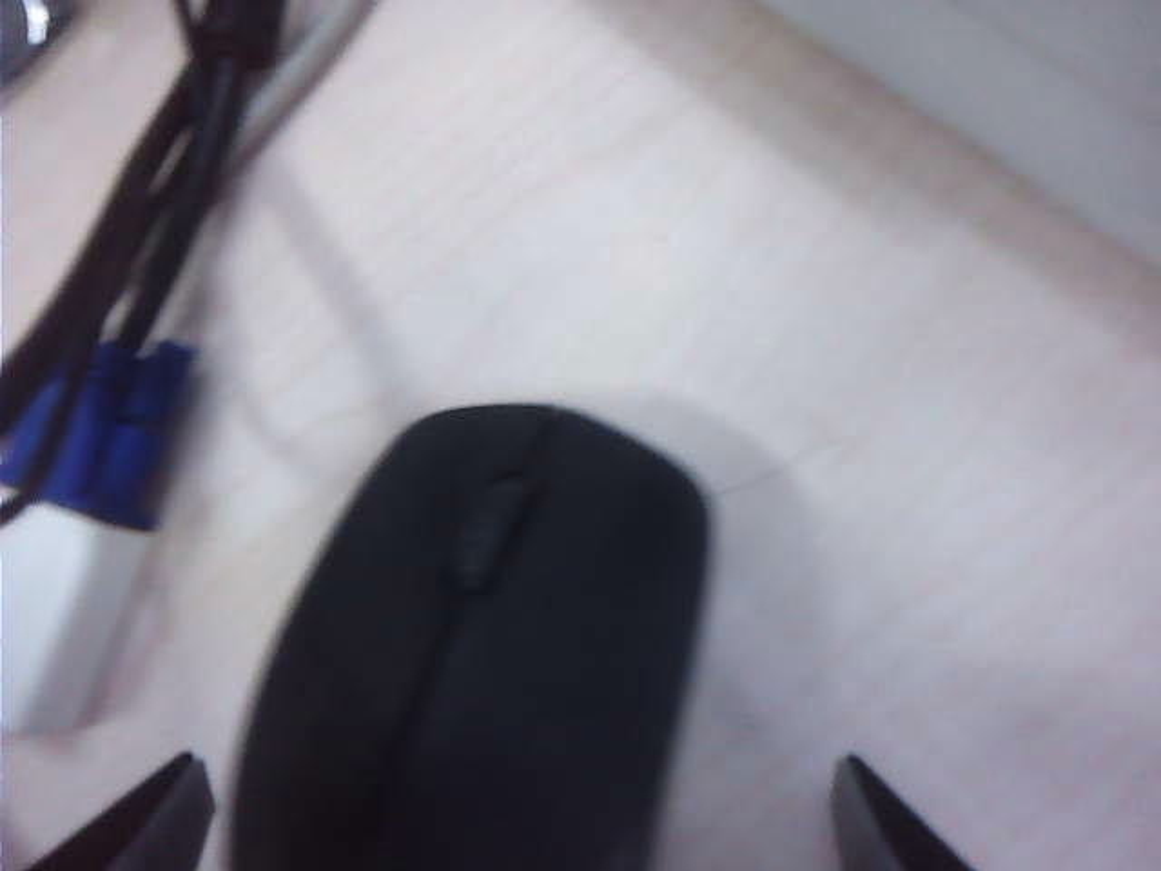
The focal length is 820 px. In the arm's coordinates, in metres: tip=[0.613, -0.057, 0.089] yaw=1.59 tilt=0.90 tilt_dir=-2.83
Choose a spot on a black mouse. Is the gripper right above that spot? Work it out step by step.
Black mouse: pixel (468, 699)
Spot straight below the gripper: (547, 765)
Offset right in the image ≈ -0.010 m
Offset up in the image ≈ 0.007 m
Image right, in the arm's axes = (cos(yaw), sin(yaw)) = (cos(1.59), sin(1.59)) = (-0.019, 1.000)
Image up, in the arm's axes = (-sin(yaw), cos(yaw)) = (-1.000, -0.019)
Move = offset right × image right + offset up × image up = -0.010 × (-0.019, 1.000) + 0.007 × (-1.000, -0.019) = (-0.007, -0.010) m
Target = tip + move = (0.613, -0.057) + (-0.007, -0.010) = (0.606, -0.067) m
Distance to move = √((-0.007)² + (-0.010)²) = 0.012 m
Lined up (within 0.02 m)? 0.012 < 0.02, so yes
